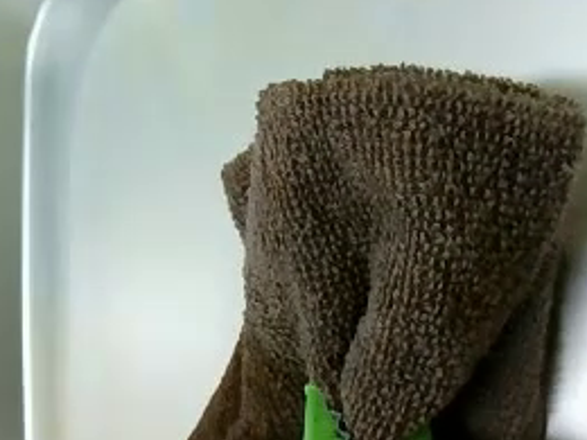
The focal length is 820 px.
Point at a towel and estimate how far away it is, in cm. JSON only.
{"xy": [398, 197], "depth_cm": 11.4}
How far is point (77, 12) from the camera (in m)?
0.274
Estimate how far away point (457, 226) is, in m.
0.110
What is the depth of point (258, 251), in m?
0.135
